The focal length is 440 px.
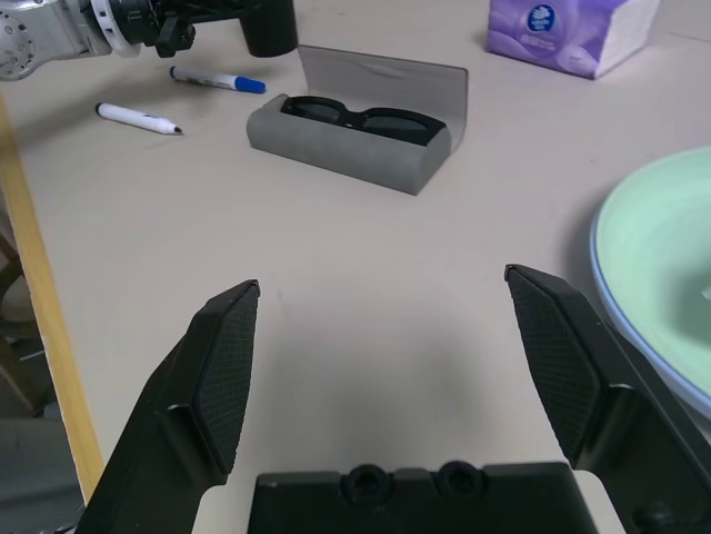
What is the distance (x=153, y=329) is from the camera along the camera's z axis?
245 mm

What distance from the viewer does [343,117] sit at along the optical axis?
1.111 ft

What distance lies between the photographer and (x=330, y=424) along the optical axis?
197 millimetres

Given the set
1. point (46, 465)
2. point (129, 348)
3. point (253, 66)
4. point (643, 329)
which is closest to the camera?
point (643, 329)

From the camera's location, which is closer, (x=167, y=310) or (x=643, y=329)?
(x=643, y=329)

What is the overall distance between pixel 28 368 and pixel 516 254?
1.34 metres

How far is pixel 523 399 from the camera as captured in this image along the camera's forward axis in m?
0.20

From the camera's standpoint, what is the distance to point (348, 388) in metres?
0.21

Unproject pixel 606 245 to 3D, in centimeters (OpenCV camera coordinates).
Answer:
(13.4, -1.2, 22.9)

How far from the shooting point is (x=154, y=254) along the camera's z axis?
290 mm

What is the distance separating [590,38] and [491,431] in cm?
35.4

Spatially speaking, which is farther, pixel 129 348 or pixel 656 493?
pixel 129 348

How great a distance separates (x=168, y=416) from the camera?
0.08 metres

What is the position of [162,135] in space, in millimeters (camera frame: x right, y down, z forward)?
(-177, -123, 405)

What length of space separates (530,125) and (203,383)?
347 millimetres

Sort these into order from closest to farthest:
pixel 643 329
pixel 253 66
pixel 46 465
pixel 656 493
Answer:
pixel 656 493 → pixel 643 329 → pixel 46 465 → pixel 253 66

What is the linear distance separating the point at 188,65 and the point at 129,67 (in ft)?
0.26

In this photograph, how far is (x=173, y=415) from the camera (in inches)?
3.08

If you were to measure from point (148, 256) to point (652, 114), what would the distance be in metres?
0.40

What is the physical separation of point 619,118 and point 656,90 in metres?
0.06

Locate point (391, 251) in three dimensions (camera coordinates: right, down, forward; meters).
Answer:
(0.024, -0.009, 0.269)

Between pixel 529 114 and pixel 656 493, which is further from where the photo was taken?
pixel 529 114

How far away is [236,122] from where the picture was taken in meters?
0.41
